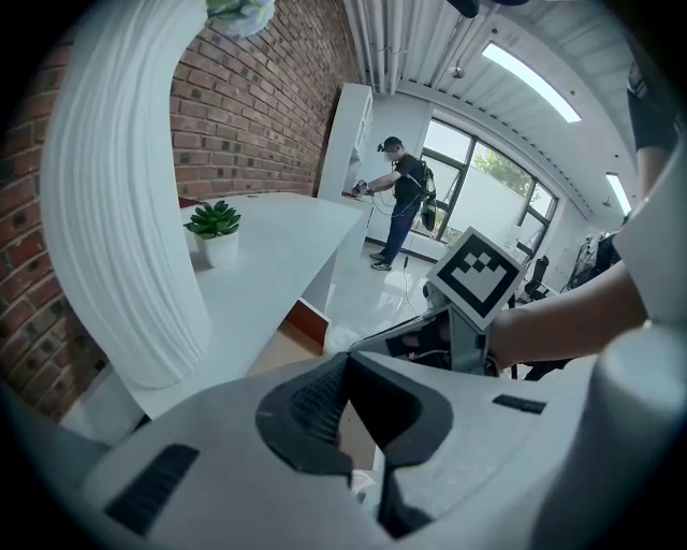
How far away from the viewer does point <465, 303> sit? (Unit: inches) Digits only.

4.2

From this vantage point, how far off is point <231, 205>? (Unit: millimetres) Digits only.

508

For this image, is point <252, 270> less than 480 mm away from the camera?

yep

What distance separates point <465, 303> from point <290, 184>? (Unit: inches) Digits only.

53.8

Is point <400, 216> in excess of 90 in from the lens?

nope

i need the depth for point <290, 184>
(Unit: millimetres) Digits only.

1146

